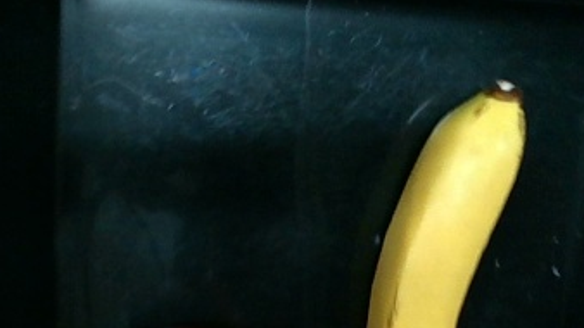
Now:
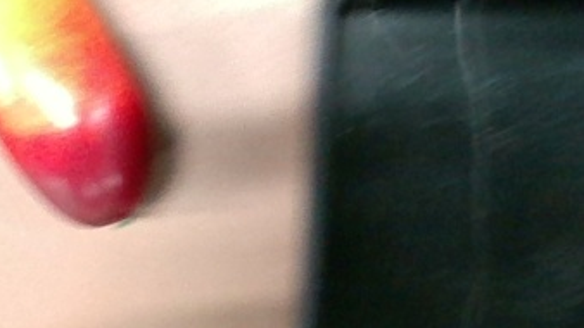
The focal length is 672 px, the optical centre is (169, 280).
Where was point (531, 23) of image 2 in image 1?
[241, 8]
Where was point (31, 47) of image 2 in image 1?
out of view
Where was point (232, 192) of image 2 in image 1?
out of view
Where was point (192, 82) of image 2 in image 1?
out of view
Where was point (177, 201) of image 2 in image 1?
out of view
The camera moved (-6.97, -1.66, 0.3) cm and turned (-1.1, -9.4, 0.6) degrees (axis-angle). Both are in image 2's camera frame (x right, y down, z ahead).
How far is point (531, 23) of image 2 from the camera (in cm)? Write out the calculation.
Same point in image 1: (241, 8)
Lens distortion: small
With the camera's turn undone = (241, 8) rotated by (1.1, 9.4, -0.6) degrees = (354, -17)
Disparity in x = 354 − 531 = -177 px
Pixels from centre = 354 − 169 = 185 px
Depth = (focal length × move right − pixels from centre × move ahead) ÷ disparity = (672 × (-6.97) − 185 × 0.3) ÷ (-177) = (-4683.84 − 55.5) ÷ (-177) = -4739.34 ÷ (-177) = 26.8 cm
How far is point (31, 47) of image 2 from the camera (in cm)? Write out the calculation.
Same point in image 1: out of view, so can't triangulate
Depth by eye ≈ 25.2 cm
